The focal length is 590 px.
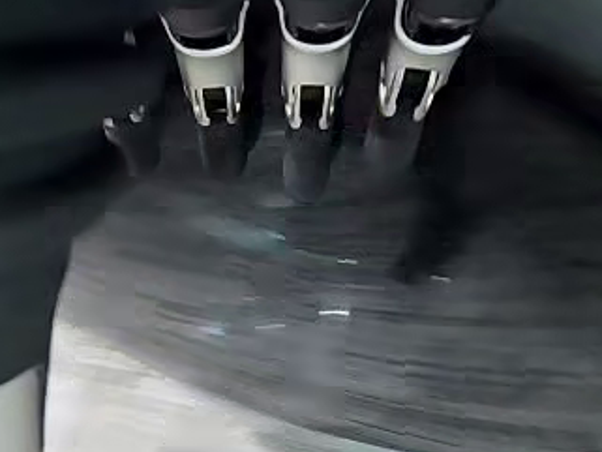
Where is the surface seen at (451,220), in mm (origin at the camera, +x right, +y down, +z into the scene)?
(48, -1, 198)

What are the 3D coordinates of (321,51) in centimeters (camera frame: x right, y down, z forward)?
(0.4, -3.3, 12.3)

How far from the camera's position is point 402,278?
256 mm

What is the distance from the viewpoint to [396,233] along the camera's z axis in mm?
234

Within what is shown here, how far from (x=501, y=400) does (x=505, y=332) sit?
0.130 ft

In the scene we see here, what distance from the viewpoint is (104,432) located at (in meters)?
0.873

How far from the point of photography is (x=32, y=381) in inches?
2.41

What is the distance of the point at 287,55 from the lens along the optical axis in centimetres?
12.7

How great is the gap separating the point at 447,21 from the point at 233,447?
0.743 m

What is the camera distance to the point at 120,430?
2.830 feet

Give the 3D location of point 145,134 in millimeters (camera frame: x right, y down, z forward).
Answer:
(-34, -19, 130)

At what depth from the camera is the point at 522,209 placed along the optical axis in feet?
0.652

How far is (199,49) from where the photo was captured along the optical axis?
11.8cm

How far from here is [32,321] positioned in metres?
0.057
